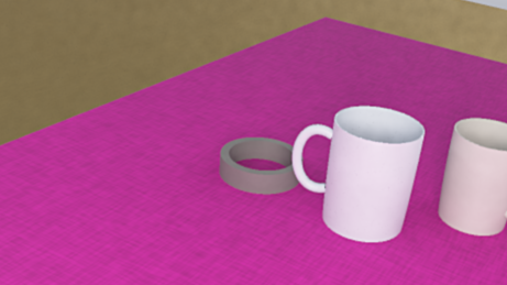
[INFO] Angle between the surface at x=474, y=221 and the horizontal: 86°
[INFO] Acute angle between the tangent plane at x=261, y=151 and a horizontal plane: 90°
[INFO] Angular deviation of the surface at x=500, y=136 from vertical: 1°
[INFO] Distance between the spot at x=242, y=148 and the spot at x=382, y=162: 222 mm
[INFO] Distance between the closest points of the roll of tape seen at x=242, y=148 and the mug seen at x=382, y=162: 26 mm
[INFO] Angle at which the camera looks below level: 25°
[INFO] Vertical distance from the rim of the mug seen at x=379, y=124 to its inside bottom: 109 mm
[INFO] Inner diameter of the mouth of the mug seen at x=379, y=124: 87 mm
